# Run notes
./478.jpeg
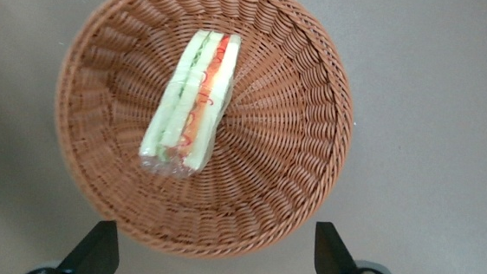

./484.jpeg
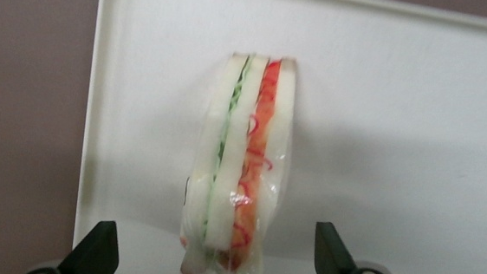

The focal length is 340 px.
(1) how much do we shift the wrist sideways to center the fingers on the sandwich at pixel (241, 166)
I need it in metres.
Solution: right 0.011 m
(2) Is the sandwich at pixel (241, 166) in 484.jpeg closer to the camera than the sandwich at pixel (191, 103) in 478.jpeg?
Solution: yep
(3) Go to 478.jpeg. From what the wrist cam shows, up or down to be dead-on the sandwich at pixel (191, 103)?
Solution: up
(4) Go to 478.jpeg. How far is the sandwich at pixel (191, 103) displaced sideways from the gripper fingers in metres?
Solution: left 0.032 m
